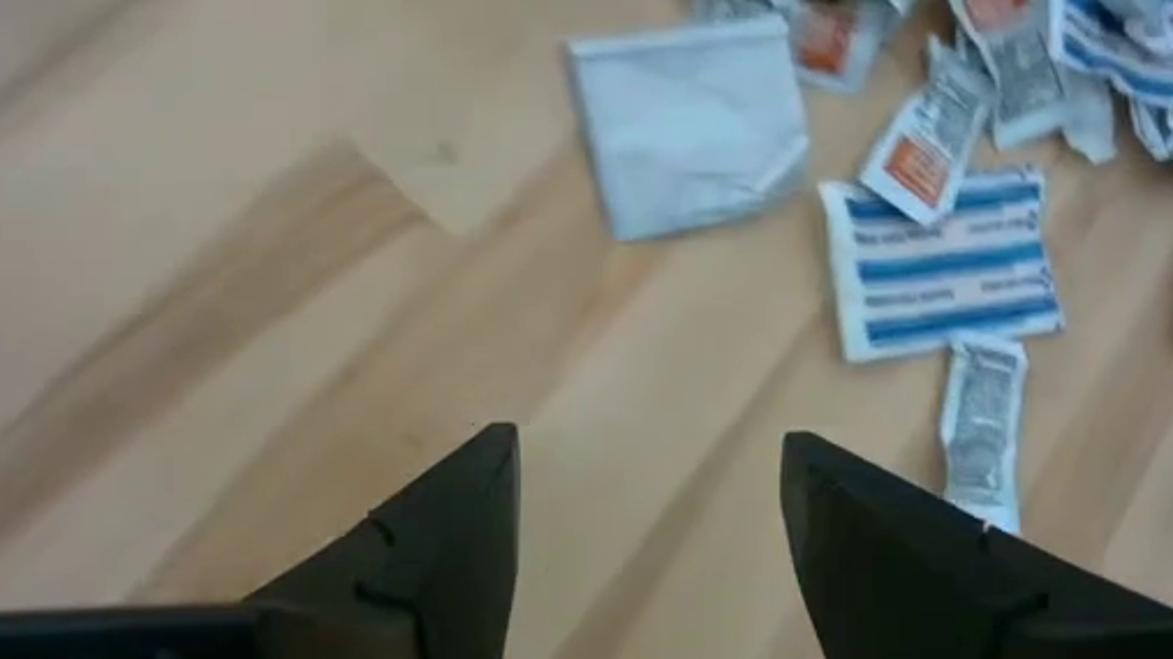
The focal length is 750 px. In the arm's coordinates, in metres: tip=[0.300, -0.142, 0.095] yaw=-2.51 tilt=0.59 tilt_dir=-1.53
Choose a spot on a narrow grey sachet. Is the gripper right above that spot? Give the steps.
Narrow grey sachet: at (982, 403)
Spot straight below the gripper: (519, 451)
Gap right in the picture ≈ 0.142 m
Gap up in the picture ≈ 0.013 m
Picture right, in the arm's axes = (cos(yaw), sin(yaw)) = (cos(-2.51), sin(-2.51)) = (-0.807, -0.590)
Picture up, in the arm's axes = (-sin(yaw), cos(yaw)) = (0.590, -0.807)
Move = gap right · picture right + gap up · picture up = 0.142 · (-0.807, -0.590) + 0.013 · (0.590, -0.807) = (-0.107, -0.094) m
New position = tip + move = (0.300, -0.142) + (-0.107, -0.094) = (0.193, -0.236) m
Length of the move = √((-0.107)² + (-0.094)²) = 0.142 m
Lined up (within 0.02 m)? 0.142 ≥ 0.02, so no
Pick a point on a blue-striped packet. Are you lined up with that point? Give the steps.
Blue-striped packet: at (942, 260)
Spot straight below the gripper: (519, 451)
Gap right in the picture ≈ 0.129 m
Gap up in the picture ≈ 0.056 m
Picture right, in the arm's axes = (cos(yaw), sin(yaw)) = (cos(-2.51), sin(-2.51)) = (-0.807, -0.590)
Picture up, in the arm's axes = (-sin(yaw), cos(yaw)) = (0.590, -0.807)
Move = gap right · picture right + gap up · picture up = 0.129 · (-0.807, -0.590) + 0.056 · (0.590, -0.807) = (-0.071, -0.121) m
New position = tip + move = (0.300, -0.142) + (-0.071, -0.121) = (0.229, -0.263) m
Length of the move = √((-0.071)² + (-0.121)²) = 0.140 m
Lined up (within 0.02 m)? 0.140 ≥ 0.02, so no
